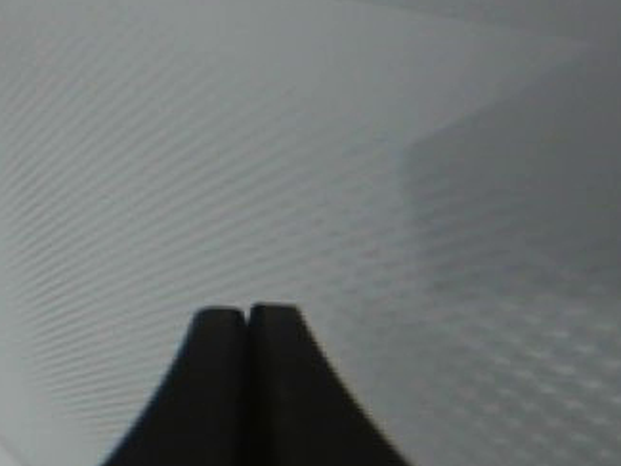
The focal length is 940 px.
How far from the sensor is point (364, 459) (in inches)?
3.35

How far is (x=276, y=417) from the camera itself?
9.2 centimetres

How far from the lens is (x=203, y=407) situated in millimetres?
93

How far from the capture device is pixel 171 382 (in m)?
0.10

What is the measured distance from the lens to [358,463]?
0.09 metres

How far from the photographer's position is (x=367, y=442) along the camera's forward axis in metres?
0.09

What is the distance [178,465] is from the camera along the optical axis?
8.3 centimetres

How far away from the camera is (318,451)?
0.09 metres

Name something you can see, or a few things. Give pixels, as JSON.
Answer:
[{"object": "microwave door", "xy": [268, 212]}]
